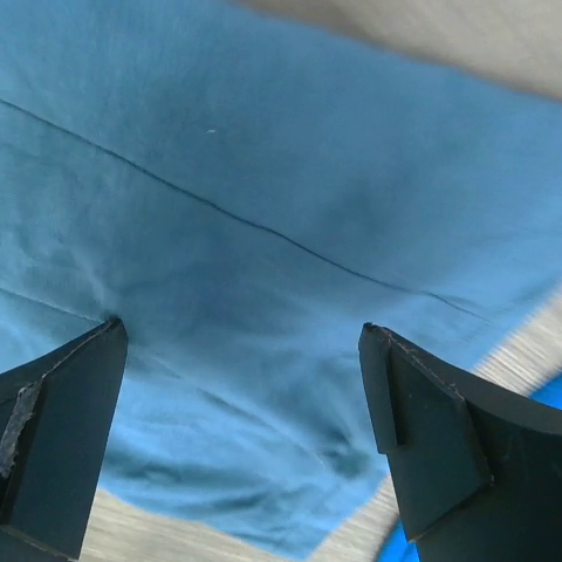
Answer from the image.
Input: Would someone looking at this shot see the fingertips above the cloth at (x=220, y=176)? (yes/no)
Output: No
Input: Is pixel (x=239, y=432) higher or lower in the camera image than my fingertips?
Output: Lower
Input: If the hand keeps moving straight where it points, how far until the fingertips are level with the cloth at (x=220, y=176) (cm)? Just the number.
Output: 3.4
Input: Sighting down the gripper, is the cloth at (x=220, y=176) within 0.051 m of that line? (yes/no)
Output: Yes
